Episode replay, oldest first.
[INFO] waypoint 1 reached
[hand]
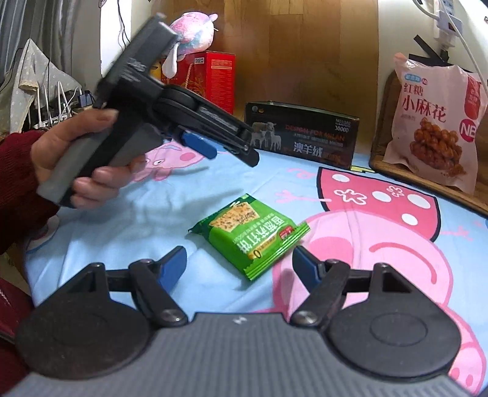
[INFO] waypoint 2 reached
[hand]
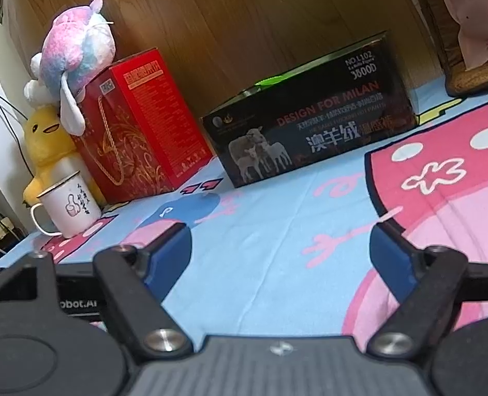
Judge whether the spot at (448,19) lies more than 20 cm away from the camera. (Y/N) Y
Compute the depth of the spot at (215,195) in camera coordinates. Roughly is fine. Around 43 cm.
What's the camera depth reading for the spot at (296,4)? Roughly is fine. Close to 45 cm.
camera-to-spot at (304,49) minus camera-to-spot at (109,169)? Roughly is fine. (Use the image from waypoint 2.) That's about -12 cm.
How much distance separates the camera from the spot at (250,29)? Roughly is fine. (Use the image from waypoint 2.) It's roughly 50 cm from the lens.
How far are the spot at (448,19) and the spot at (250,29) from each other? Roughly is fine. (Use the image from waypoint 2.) roughly 27 cm
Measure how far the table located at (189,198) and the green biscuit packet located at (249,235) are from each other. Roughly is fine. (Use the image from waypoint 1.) It's about 11 cm.
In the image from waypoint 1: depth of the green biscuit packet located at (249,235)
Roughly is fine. 17 cm, roughly.
